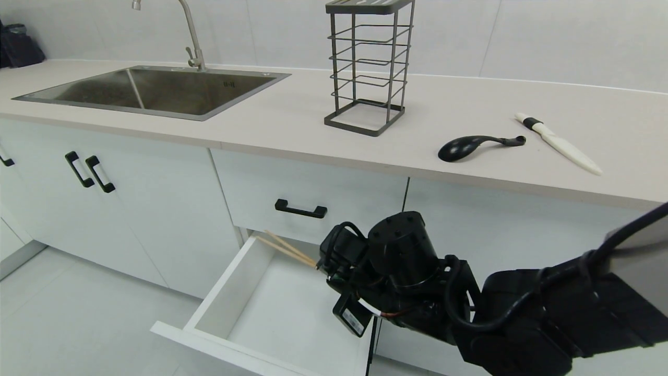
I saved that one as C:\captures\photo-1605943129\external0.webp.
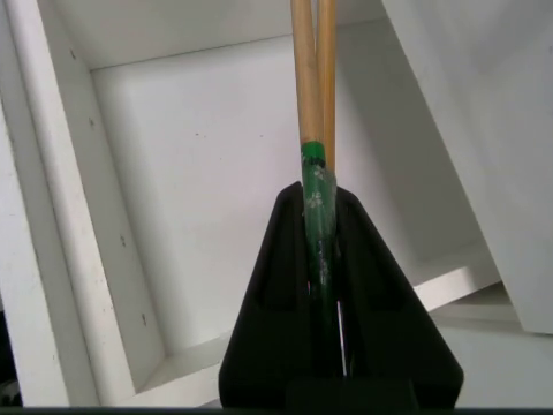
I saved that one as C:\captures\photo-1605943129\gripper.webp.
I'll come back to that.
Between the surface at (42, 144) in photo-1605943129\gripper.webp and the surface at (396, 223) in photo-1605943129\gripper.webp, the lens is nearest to the surface at (42, 144) in photo-1605943129\gripper.webp.
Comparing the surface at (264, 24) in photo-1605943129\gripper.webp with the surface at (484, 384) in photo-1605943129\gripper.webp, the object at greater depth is the surface at (264, 24) in photo-1605943129\gripper.webp.
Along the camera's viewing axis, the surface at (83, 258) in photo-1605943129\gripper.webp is 215 millimeters out.
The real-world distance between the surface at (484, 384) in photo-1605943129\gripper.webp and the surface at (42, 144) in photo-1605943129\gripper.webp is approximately 321 millimeters.
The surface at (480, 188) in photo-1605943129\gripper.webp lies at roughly 209 millimeters from the camera.
